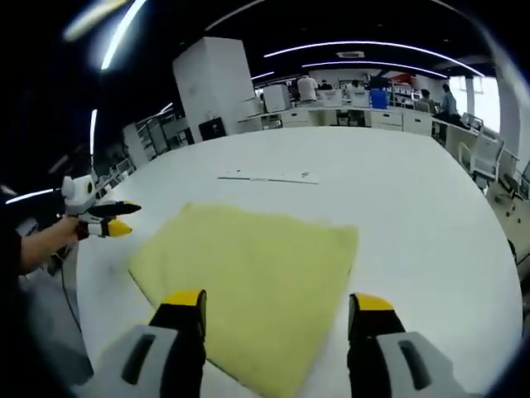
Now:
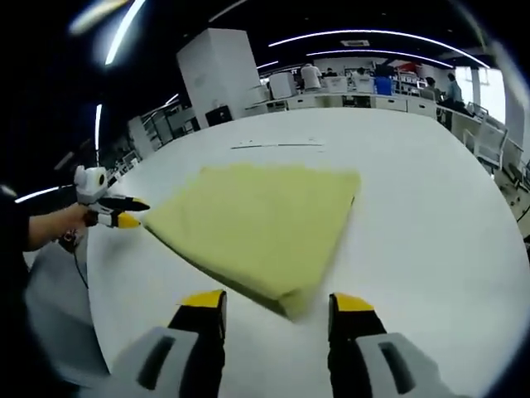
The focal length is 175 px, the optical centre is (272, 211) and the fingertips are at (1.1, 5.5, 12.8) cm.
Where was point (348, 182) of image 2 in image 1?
[345, 244]
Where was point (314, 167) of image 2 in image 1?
[306, 220]
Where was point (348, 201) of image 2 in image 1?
[345, 272]
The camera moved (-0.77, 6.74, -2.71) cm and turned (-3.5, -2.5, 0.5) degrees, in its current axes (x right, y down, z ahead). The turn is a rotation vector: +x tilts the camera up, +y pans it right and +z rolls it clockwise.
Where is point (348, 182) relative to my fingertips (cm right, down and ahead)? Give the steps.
In image 1: (345, 244)
Lens distortion: too large to triangulate
Depth ~ 22.6 cm
Right of the camera ~ 10.5 cm
Down from the camera ~ -4.1 cm
Offset = (right, down, depth) - fingertips = (10.5, -4.1, 22.6) - (1.1, 5.5, 12.8) = (9.4, -9.6, 9.8) cm
Would the fingertips close on that exact spot? no
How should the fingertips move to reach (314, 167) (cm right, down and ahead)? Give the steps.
In image 1: (306, 220)
Lens distortion: small
With the camera's turn undone = (306, 220) rotated by (3.5, 2.5, -0.5) degrees = (314, 209)
Shift in y = 209 - 167 = 42 px
Pixels from centre = 209 - 211 = -2 px
Depth = (focal length * move down - pixels from centre * move ahead) / shift = (175 * 6.74 - (-2) * (-2.71)) / 42 = (1179.5 - 5.42) / 42 = 1174.08 / 42 = 28.0 cm
Right of the camera ~ 6.9 cm
Down from the camera ~ -7.2 cm
Offset = (right, down, depth) - fingertips = (6.9, -7.2, 28.0) - (1.1, 5.5, 12.8) = (5.8, -12.7, 15.2) cm
Would the fingertips close on that exact spot? no
